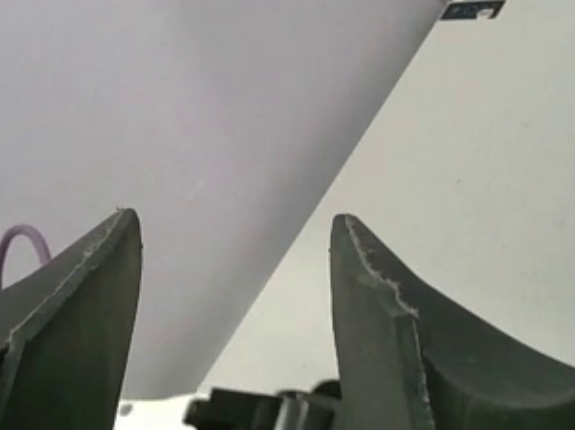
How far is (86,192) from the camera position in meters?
0.924

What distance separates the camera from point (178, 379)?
3.459 feet

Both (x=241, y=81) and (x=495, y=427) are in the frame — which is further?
(x=241, y=81)

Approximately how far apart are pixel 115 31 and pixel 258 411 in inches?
26.72

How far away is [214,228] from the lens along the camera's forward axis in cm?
103.2

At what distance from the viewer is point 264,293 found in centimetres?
102.5

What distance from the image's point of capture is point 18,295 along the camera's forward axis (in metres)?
0.099

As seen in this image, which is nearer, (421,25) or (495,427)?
(495,427)

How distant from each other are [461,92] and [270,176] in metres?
0.286

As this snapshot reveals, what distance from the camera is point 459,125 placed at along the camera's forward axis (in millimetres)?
941

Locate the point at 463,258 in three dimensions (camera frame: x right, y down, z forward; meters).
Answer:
(0.188, 0.046, 0.817)

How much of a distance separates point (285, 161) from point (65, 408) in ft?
3.215

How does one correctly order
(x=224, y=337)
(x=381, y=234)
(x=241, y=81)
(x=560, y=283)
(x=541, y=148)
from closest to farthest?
(x=560, y=283) < (x=541, y=148) < (x=381, y=234) < (x=241, y=81) < (x=224, y=337)

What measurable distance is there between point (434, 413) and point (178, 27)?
926mm

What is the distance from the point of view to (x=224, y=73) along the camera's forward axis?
3.248ft

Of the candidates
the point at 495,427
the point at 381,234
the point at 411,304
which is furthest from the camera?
the point at 381,234

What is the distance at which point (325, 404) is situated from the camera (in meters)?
0.322

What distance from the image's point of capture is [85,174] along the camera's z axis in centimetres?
91.9

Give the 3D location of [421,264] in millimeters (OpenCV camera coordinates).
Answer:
(149, 54, 854)

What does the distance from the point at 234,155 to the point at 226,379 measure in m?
0.294

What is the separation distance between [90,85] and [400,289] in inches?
33.50

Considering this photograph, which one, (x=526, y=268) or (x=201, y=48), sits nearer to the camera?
(x=526, y=268)

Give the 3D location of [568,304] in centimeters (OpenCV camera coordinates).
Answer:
(25.7, 8.1, 70.0)
